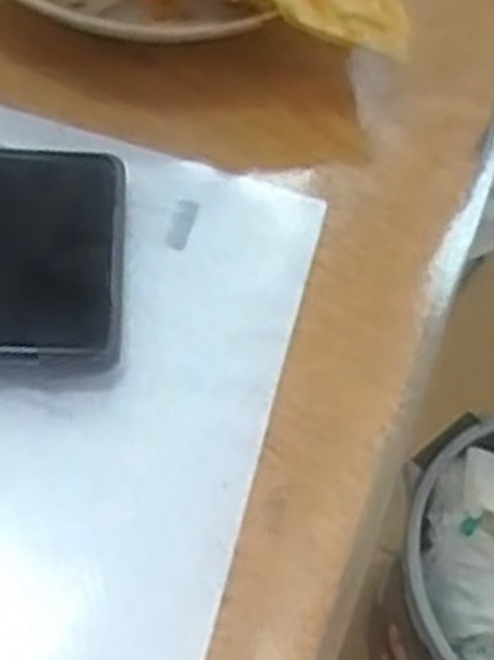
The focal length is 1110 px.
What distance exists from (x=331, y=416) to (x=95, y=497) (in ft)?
0.240

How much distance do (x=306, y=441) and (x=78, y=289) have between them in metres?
0.080

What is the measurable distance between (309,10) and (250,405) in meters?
0.128

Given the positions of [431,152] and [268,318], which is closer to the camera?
[268,318]

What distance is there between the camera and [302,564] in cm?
31.4

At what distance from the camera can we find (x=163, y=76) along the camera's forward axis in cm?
37.4

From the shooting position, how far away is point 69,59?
0.367 meters

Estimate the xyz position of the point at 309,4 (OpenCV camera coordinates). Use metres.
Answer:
(0.020, -0.104, 0.352)

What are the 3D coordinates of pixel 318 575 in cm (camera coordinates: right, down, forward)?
(2.0, 6.8, 31.4)

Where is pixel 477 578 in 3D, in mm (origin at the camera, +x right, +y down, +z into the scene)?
(173, 186, 858)

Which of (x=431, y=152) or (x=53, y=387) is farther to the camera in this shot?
(x=431, y=152)

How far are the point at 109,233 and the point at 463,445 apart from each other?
0.583m

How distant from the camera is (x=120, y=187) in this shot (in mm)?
344

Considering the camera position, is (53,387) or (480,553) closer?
(53,387)

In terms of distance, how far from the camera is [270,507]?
1.047ft

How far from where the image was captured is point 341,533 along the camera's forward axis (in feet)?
1.043

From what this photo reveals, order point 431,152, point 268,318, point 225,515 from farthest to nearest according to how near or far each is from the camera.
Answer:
point 431,152 > point 268,318 > point 225,515

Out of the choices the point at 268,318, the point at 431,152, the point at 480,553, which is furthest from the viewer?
the point at 480,553

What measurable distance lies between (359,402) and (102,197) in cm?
9.9

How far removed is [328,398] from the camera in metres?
0.336

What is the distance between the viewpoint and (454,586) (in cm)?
85.5

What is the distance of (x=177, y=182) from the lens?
1.202 feet

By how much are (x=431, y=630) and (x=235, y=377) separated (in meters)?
0.528
